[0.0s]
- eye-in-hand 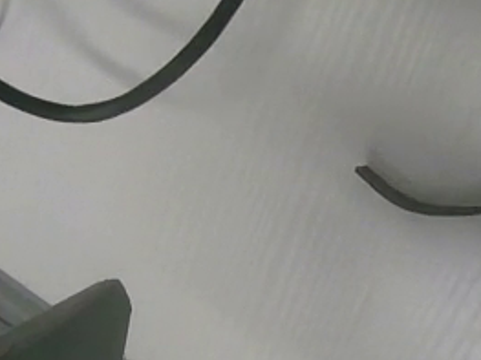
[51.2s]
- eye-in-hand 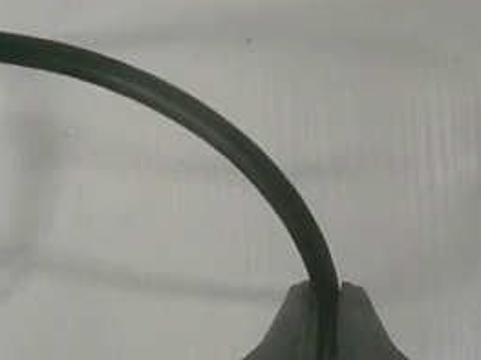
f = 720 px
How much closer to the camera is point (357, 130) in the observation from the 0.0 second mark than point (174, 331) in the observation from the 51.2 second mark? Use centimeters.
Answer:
10.2 centimetres
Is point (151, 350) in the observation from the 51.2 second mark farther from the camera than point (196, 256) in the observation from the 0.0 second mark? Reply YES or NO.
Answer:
YES
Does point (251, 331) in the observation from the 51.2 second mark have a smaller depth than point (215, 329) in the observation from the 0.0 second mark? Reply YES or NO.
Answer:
NO
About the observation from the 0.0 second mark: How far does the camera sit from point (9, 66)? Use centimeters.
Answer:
about 29.6 centimetres
